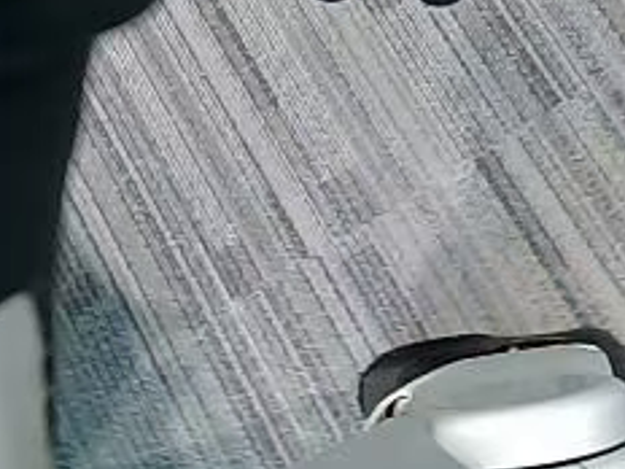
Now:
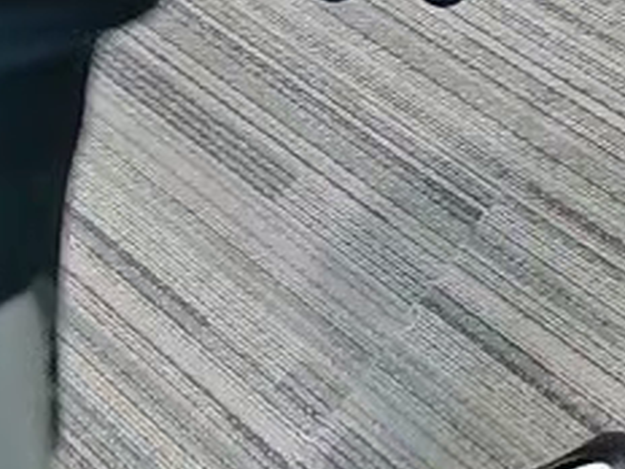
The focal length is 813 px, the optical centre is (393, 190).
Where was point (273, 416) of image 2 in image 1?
[306, 210]
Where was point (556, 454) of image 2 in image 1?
[543, 331]
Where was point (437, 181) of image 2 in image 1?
[532, 58]
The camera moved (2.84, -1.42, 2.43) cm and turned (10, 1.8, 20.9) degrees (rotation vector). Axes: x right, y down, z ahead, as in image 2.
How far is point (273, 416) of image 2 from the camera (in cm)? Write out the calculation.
In image 1: (306, 210)
Lens distortion: small
With the camera's turn undone = (306, 210) rotated by (-10, -1.8, -20.9) degrees = (318, 387)
Disparity in x = 318 - 273 = 45 px
Pixels from centre = 318 - 393 = -75 px
Depth = (focal length × move right - pixels from centre × move ahead) / disparity = (813 × 2.84 - (-75) × 2.43) / 45 = (2308.92 - (-182.25)) / 45 = 2491.17 / 45 = 55.4 cm
